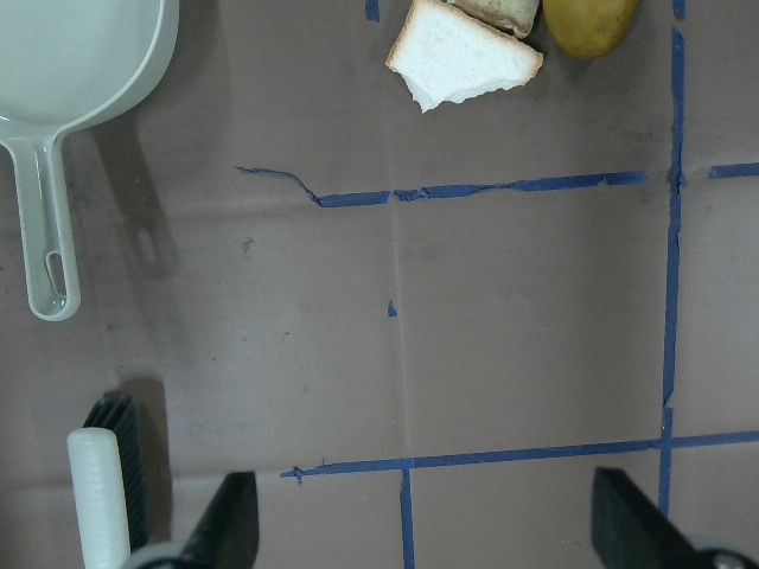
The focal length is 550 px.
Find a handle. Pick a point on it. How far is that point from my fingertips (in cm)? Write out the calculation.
Where the fingertips would meet: at (422, 483), depth ~ 16.0 cm
Handle: at (38, 162), depth ~ 38.3 cm
Forward = object depth - fingertip depth = 38.3 - 16.0 = 22.3 cm
Right of the fingertips ~ -25.1 cm
Down from the fingertips ~ -14.2 cm
Distance = sqrt(forward**2 + right**2 + down**2) = sqrt(22.3**2 + (-25.1)**2 + (-14.2)**2) = 36.5 cm
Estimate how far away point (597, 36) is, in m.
0.39
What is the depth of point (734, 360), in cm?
48.4
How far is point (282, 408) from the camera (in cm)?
48.8
